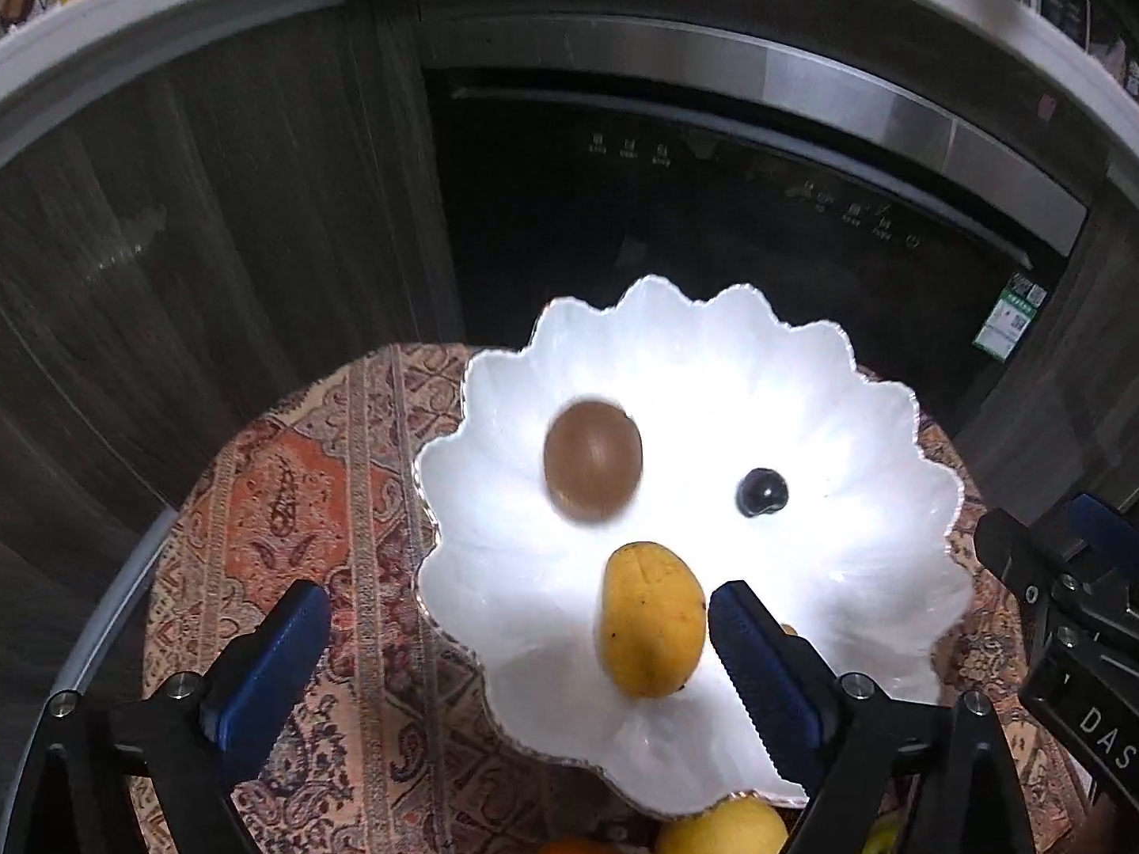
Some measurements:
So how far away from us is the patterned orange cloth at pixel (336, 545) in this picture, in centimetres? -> ~27.0 centimetres
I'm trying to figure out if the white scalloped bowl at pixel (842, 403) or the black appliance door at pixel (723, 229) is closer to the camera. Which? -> the white scalloped bowl
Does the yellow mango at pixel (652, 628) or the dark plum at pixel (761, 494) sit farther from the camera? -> the dark plum
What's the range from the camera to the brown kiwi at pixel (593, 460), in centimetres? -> ~23.1 centimetres
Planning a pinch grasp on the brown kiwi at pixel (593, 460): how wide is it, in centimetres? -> ~5.0 centimetres
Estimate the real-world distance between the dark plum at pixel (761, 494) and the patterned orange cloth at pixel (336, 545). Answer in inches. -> ~9.6 inches
